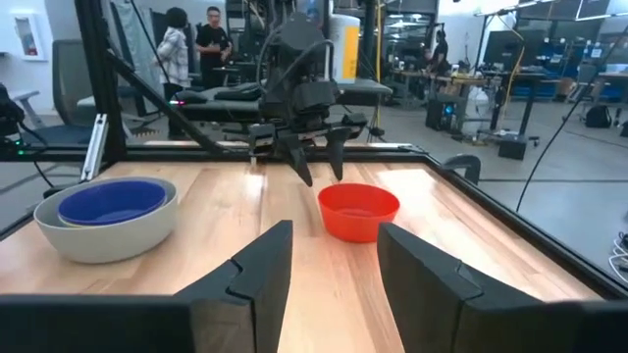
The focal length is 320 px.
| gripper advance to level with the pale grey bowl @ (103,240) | 22.5 cm. |
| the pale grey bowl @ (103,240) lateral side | Left. |
